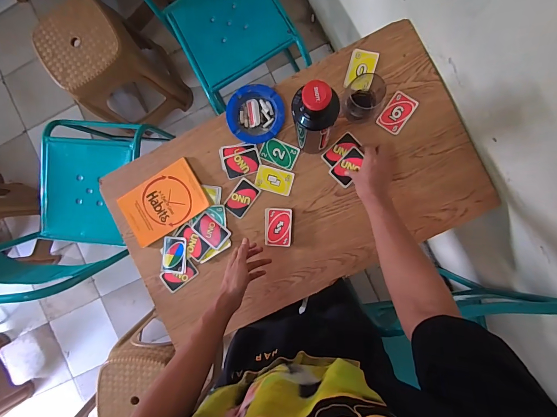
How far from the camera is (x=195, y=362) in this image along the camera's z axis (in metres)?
0.449

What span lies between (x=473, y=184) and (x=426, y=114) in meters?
0.179

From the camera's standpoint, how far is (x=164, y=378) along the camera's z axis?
16.36 inches

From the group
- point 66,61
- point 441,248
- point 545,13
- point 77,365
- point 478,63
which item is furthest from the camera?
point 77,365

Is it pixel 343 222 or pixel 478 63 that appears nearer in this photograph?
pixel 478 63

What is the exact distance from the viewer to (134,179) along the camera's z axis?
72.3cm

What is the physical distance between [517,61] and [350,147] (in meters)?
0.308

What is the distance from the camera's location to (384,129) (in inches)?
26.63

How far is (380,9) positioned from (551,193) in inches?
22.48

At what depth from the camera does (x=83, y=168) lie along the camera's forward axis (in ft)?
3.286

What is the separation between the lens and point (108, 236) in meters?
1.031

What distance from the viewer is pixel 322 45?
1.331 meters

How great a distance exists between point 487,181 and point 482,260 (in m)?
0.321

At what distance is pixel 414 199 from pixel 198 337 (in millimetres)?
511

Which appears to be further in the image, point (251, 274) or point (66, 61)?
point (66, 61)

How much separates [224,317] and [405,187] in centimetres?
46.0

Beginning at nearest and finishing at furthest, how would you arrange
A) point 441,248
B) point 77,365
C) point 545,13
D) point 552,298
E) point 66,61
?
point 545,13 → point 552,298 → point 66,61 → point 441,248 → point 77,365

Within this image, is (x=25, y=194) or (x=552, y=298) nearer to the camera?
(x=552, y=298)

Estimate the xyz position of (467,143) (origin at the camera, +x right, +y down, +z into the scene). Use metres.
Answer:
(0.405, -0.139, 0.658)

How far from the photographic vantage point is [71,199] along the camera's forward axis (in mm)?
1006

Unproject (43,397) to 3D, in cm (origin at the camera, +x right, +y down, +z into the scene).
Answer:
(-111.3, 90.0, 145.9)

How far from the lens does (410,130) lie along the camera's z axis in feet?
2.196

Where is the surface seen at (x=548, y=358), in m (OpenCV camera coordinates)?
(0.666, 0.372, 0.759)
